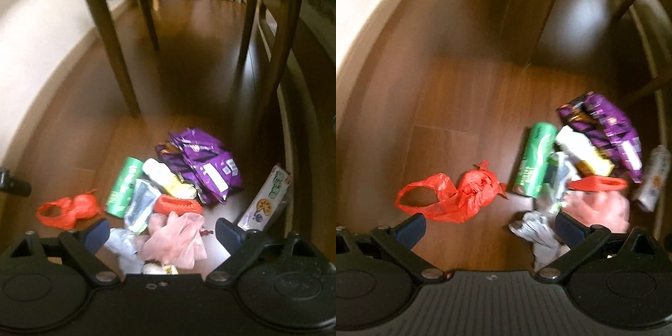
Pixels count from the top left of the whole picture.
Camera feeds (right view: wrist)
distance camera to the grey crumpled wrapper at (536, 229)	0.340 meters
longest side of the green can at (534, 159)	0.143 meters
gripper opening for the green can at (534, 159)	0.049 meters
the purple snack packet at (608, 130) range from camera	0.331 meters
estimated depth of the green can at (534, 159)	0.354 meters
